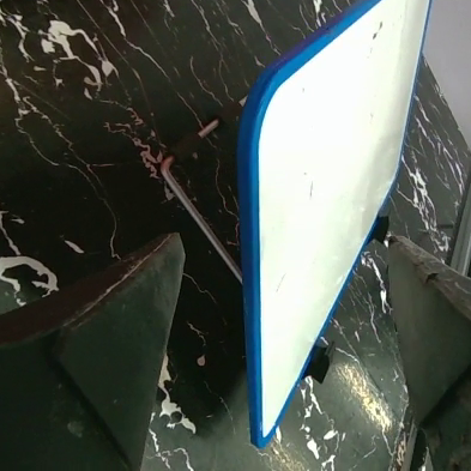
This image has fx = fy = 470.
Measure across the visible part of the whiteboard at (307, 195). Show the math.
True span ~ 20.7 cm
Endpoints: (253, 443), (349, 8)
Span in the image = sqrt((349 - 253)**2 + (443 - 8)**2) = 445 px
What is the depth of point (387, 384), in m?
0.398
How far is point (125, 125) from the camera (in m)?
0.269
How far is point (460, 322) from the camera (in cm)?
8.9
